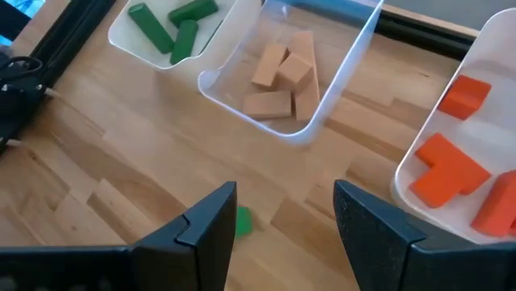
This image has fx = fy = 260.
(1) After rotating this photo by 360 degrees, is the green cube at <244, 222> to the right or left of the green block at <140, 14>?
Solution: right
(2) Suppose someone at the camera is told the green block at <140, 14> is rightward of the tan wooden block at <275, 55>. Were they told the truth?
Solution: no
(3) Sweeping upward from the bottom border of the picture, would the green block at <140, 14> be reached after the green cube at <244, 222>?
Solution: yes
